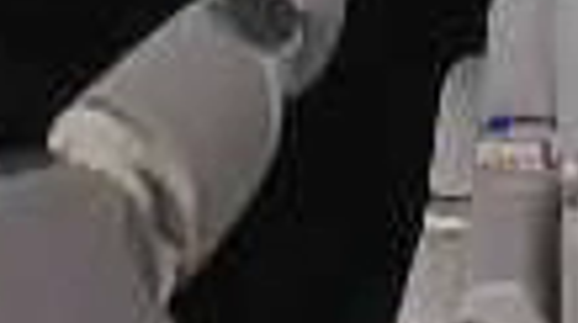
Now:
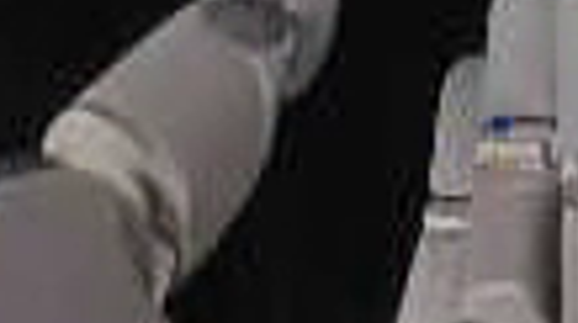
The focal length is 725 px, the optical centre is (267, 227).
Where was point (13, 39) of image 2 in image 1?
[14, 38]
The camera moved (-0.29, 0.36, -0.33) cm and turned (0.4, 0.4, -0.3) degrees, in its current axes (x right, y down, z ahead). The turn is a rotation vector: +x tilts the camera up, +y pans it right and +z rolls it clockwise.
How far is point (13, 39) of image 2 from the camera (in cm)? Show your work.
Match in image 1: (14, 38)
Lens distortion: too large to triangulate
Depth by eye ~ 86.9 cm
